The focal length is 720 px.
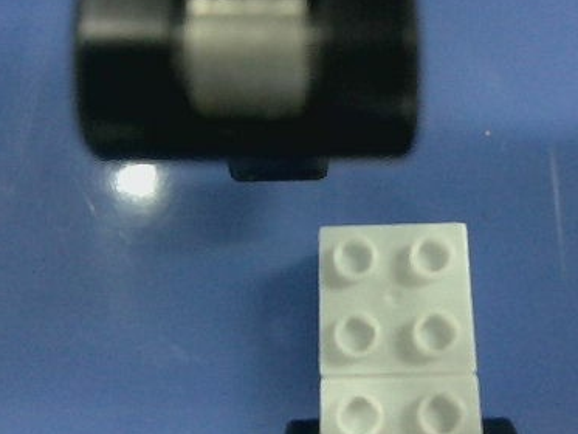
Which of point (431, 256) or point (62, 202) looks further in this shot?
point (62, 202)

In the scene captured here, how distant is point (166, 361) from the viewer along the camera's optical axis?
171 mm

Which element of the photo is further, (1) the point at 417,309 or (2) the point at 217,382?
(2) the point at 217,382

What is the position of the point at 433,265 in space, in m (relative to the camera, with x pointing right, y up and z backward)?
(0.030, -0.010, -0.149)

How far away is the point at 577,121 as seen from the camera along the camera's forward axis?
0.18m

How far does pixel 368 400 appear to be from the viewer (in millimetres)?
141

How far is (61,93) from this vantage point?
7.76 inches

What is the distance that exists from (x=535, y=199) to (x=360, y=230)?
1.92 inches

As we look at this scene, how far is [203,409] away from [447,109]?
0.09 m

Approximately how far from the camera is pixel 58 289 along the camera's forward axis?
0.590ft

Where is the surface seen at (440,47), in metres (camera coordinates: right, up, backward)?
(0.040, 0.045, -0.187)

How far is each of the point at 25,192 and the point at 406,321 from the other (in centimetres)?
10.4

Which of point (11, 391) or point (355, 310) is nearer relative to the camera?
point (355, 310)

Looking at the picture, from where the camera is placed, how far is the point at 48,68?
0.20 m

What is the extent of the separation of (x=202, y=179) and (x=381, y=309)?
0.06 meters

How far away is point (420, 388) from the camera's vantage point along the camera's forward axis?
143 mm

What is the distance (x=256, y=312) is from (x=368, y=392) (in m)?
0.04

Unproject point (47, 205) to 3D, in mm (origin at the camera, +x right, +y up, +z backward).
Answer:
(-61, 3, -187)

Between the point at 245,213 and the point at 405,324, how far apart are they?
2.10 inches

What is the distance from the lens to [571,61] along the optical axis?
0.18 meters

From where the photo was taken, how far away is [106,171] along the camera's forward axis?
0.616 feet
